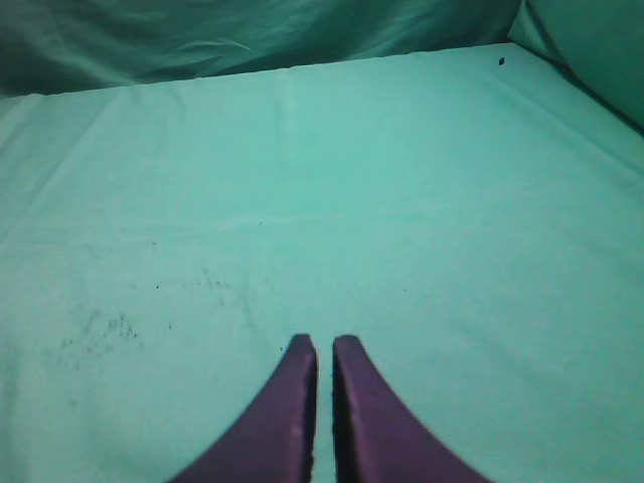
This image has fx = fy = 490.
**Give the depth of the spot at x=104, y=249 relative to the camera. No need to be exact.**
~0.40m

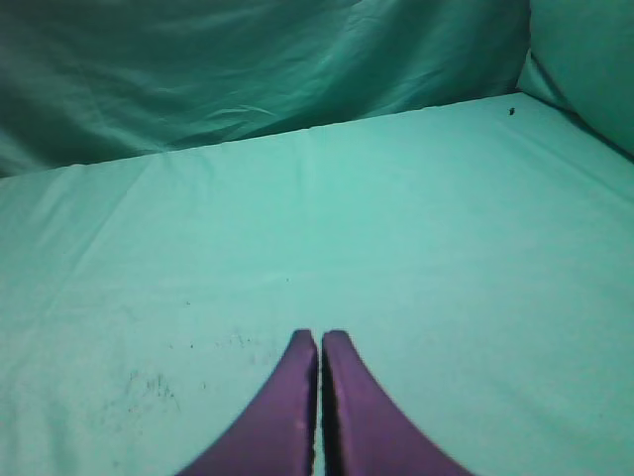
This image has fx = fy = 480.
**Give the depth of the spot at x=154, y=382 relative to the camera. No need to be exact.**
~0.34m

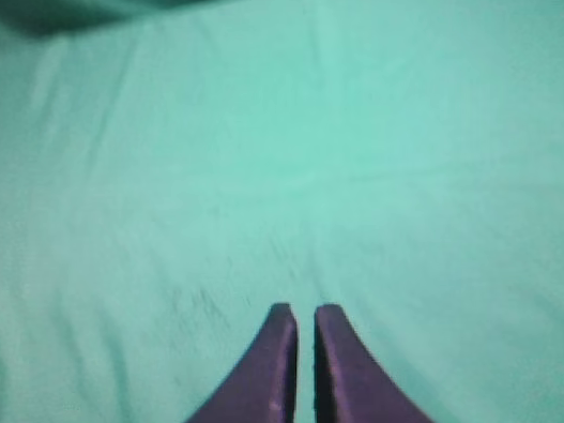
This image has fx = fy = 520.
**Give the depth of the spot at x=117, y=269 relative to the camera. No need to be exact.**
~0.43m

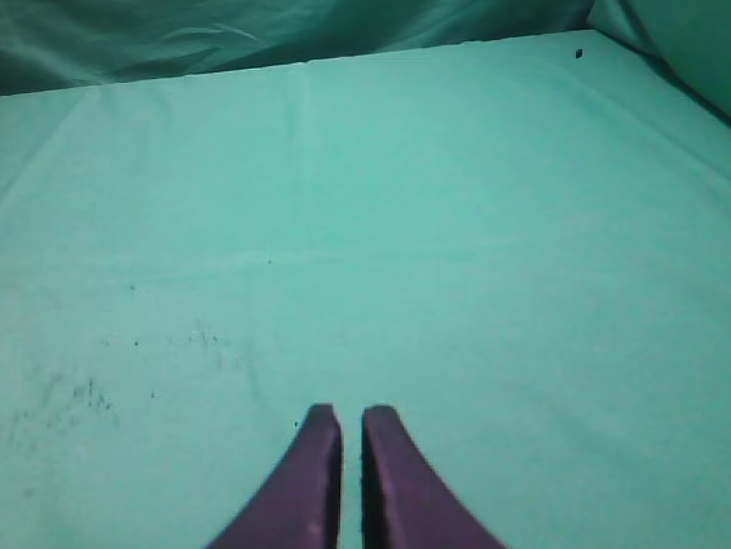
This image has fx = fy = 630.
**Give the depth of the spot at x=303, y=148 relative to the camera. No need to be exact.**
~0.53m

